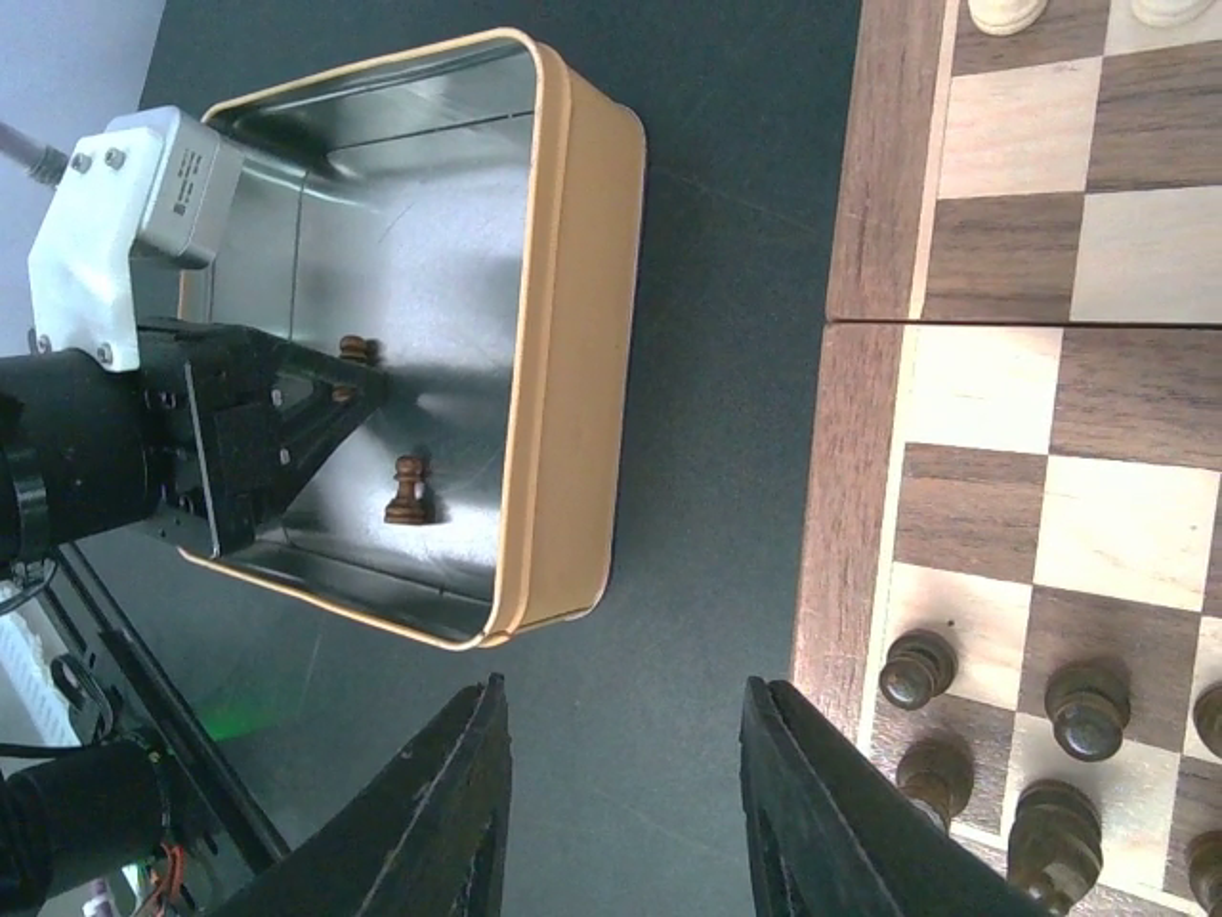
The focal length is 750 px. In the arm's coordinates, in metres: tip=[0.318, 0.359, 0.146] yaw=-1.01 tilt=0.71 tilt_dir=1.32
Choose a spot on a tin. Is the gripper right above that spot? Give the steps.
Tin: at (583, 287)
Where the gripper would land: (846, 603)
Offset right in the image ≈ -0.075 m
Offset up in the image ≈ 0.091 m
Image right, in the arm's axes = (cos(yaw), sin(yaw)) = (cos(-1.01), sin(-1.01)) = (0.532, -0.847)
Image up, in the arm's axes = (-sin(yaw), cos(yaw)) = (0.847, 0.532)
Move = offset right · image right + offset up · image up = -0.075 · (0.532, -0.847) + 0.091 · (0.847, 0.532) = (0.037, 0.112) m
Goal = tip + move = (0.318, 0.359) + (0.037, 0.112) = (0.355, 0.471) m
Distance to move = √(0.037² + 0.112²) = 0.118 m
Lined up (within 0.02 m)? 0.118 ≥ 0.02, so no
